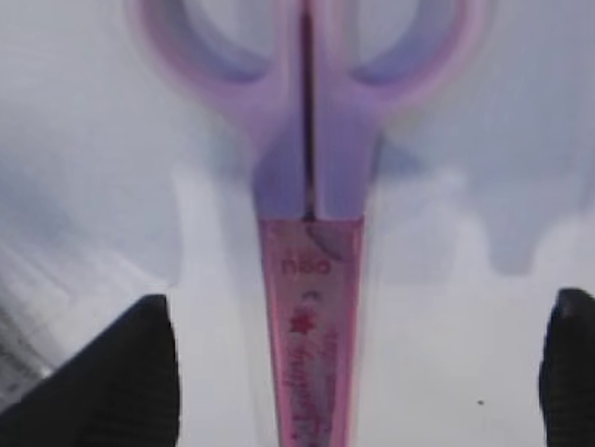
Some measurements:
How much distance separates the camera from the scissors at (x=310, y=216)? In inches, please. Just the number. 5.0
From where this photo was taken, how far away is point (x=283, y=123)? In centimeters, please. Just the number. 11.9
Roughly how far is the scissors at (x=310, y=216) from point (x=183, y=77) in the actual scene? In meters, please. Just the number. 0.031
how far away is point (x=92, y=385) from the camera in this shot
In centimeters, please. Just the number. 9.3
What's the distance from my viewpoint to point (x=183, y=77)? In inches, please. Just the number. 4.7
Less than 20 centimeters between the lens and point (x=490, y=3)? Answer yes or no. Yes.
